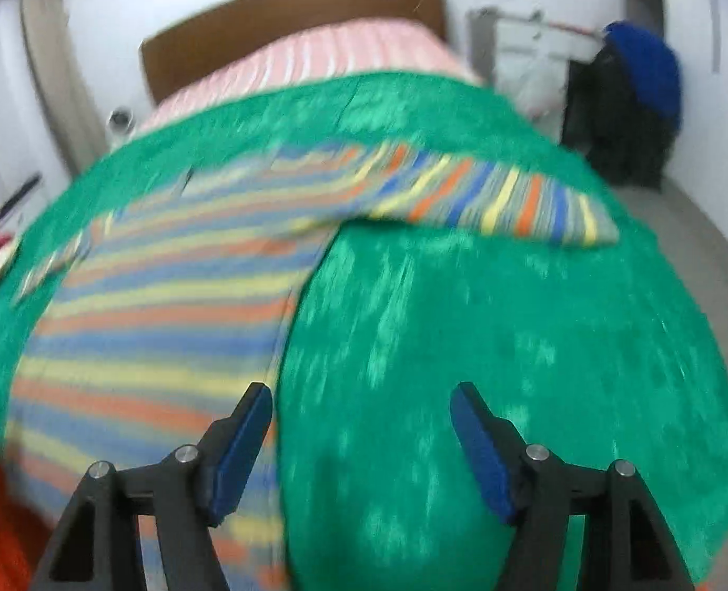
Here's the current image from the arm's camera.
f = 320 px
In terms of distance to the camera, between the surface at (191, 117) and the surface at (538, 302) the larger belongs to the surface at (191, 117).
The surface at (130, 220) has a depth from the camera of 0.37 m.
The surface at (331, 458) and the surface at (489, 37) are 1.75 m apart.
